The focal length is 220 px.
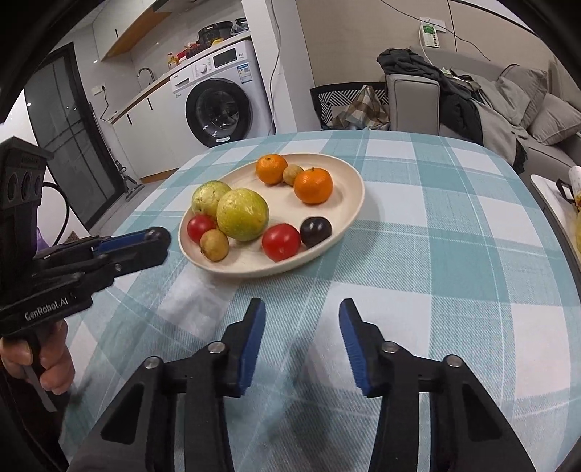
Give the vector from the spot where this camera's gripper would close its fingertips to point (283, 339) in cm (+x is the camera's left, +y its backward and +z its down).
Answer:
(1.3, -1.3, 2.2)

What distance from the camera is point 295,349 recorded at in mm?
136

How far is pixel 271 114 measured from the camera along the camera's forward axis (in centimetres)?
105.2

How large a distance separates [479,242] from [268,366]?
20.4 centimetres

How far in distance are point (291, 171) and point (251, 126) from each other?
41.84 inches

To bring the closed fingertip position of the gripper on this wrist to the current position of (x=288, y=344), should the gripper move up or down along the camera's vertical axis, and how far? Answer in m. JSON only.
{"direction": "down", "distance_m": 0.025}

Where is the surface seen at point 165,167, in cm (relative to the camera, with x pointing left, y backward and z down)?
(122.8, -164.1, -76.5)

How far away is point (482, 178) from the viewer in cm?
21.8

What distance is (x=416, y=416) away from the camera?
1.73 inches

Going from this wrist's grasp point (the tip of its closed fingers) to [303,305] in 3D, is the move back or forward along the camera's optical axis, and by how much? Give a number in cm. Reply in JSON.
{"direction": "forward", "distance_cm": 2.8}

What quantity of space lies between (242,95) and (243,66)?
168 mm

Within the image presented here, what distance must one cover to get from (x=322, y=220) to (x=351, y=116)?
1369mm

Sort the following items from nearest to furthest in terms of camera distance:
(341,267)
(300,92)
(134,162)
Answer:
(341,267), (300,92), (134,162)

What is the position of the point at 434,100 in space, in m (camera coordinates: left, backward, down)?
(-0.494, -0.573, -0.563)

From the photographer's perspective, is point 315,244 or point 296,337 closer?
point 296,337

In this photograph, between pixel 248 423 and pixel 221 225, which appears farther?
pixel 221 225

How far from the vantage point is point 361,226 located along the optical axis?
0.199m

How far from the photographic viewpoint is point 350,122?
123.5cm

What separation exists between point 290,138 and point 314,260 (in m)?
0.324

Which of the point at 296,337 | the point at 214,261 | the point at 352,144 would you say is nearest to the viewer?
the point at 296,337

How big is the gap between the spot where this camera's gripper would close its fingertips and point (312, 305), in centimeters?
2.7

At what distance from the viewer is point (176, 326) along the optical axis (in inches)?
6.41

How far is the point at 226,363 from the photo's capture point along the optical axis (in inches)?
2.83

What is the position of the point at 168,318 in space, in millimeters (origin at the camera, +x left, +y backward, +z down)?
(119, -170, 60)

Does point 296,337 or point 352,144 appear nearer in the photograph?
point 296,337

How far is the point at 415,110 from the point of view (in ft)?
2.091

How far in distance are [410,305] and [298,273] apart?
90mm
